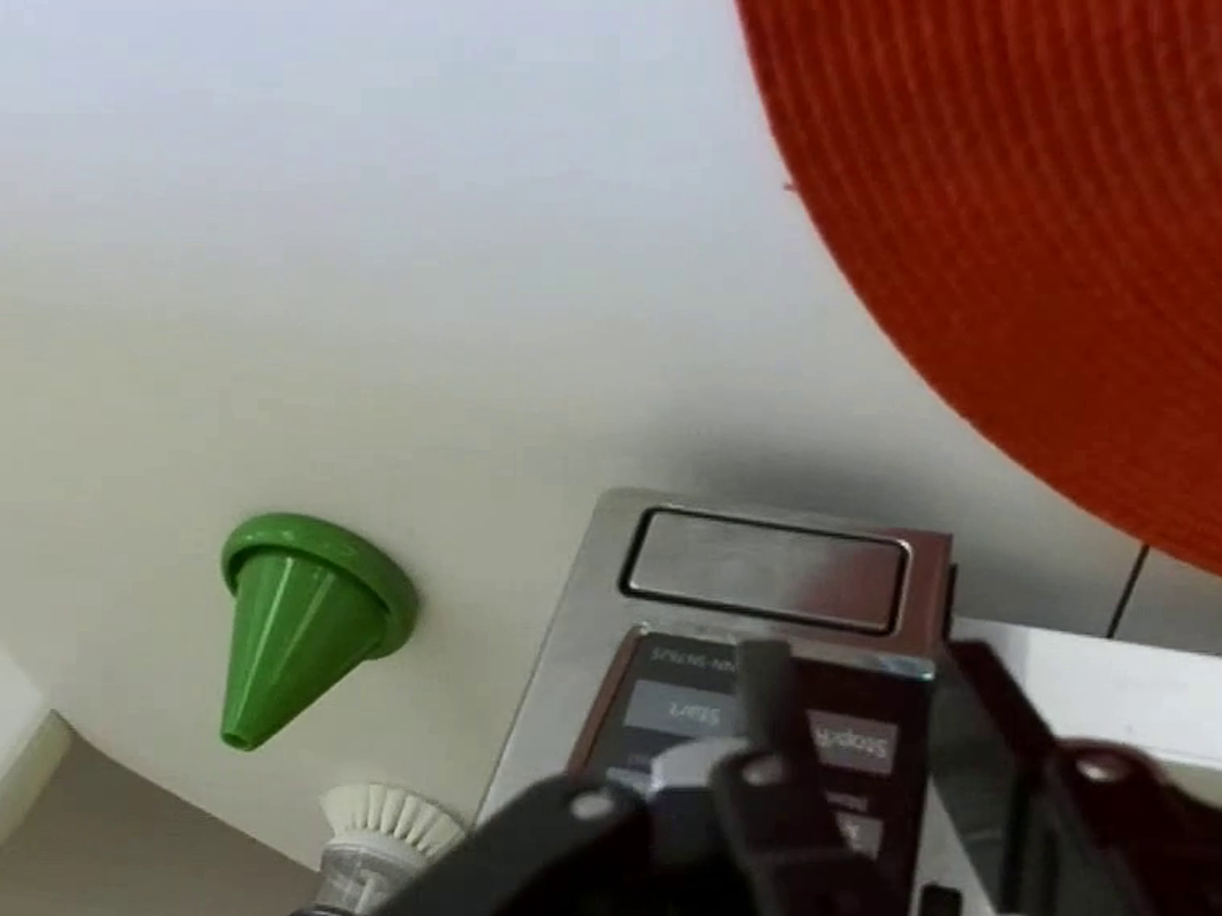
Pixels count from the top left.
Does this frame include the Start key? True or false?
true
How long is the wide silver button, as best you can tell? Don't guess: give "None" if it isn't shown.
64 mm
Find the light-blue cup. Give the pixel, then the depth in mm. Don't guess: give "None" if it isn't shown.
None
